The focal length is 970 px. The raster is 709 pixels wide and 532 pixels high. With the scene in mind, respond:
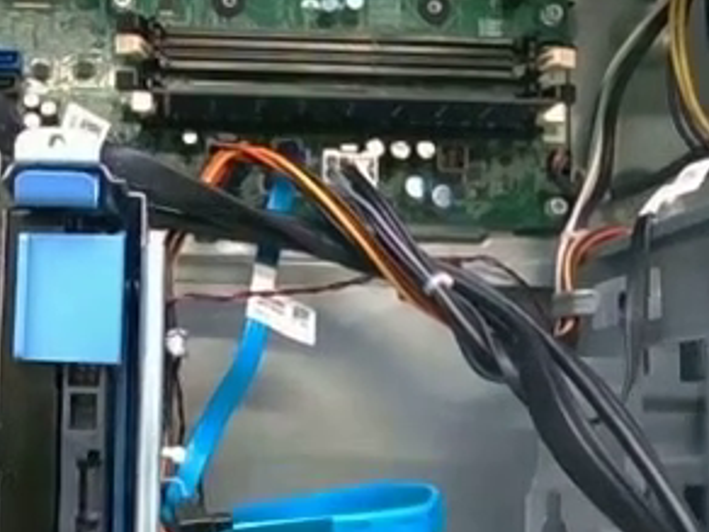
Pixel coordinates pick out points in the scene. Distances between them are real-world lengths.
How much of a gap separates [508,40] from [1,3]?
0.185 metres

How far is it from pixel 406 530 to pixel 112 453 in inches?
2.46

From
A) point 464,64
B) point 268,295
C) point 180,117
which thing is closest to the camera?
point 268,295

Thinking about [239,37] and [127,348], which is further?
[239,37]

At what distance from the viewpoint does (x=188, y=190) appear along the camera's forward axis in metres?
0.274

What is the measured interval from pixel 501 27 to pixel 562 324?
113 millimetres

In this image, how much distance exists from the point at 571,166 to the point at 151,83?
0.153 metres

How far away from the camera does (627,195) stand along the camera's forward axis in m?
0.381

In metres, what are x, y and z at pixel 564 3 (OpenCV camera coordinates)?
(0.075, -0.096, 0.377)

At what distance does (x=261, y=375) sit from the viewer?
0.355 meters

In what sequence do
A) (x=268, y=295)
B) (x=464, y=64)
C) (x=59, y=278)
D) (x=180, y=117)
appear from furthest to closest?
(x=464, y=64)
(x=180, y=117)
(x=268, y=295)
(x=59, y=278)

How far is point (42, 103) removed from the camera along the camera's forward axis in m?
0.334

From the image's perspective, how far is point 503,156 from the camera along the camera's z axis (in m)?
0.367

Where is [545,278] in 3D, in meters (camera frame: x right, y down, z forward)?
(0.068, 0.005, 0.368)

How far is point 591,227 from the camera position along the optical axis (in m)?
0.373

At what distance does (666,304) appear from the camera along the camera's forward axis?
299 millimetres

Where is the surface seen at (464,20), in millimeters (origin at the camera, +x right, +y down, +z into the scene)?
(39, -90, 371)

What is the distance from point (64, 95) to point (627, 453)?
21.9cm

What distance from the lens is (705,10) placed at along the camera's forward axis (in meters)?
0.400

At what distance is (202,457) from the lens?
27.4cm

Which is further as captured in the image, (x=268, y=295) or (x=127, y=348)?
(x=268, y=295)

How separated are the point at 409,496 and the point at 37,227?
0.098 m
